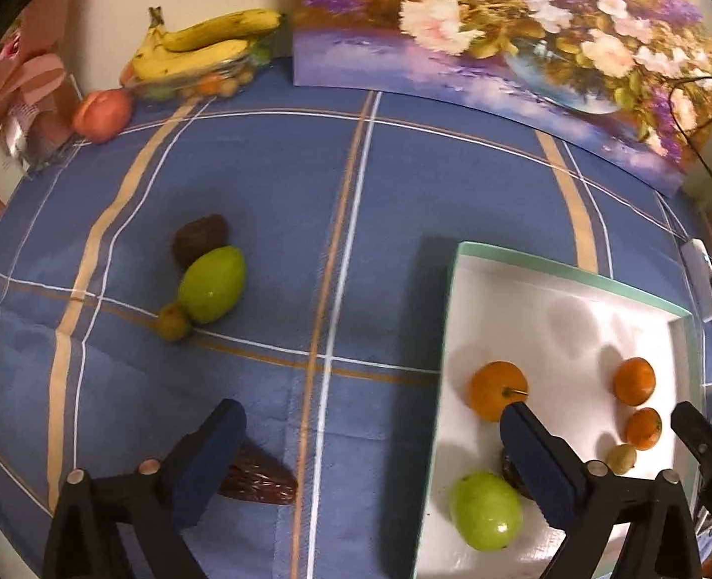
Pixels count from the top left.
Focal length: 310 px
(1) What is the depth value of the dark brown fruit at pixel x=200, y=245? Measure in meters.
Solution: 0.179 m
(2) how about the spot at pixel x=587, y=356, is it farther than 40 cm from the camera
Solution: no
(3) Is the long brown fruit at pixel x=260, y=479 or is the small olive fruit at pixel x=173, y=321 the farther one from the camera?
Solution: the small olive fruit
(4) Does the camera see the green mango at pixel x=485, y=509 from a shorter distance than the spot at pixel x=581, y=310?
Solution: yes
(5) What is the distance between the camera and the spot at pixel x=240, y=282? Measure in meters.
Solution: 0.177 m
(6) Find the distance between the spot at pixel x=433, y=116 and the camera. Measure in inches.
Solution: 10.8 in
